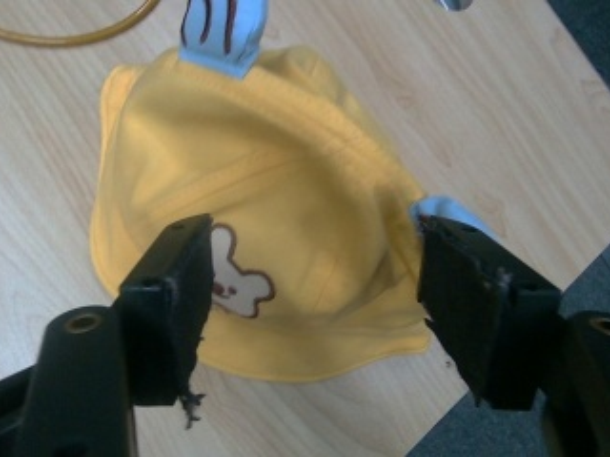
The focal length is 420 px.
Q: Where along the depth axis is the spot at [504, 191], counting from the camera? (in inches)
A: 13.0 in
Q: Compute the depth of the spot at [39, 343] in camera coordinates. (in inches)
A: 8.3 in
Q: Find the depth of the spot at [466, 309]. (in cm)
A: 8.4 cm
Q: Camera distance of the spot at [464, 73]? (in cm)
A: 34.1 cm
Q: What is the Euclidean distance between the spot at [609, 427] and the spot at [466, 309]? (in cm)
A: 3.2 cm
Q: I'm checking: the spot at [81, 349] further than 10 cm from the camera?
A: No
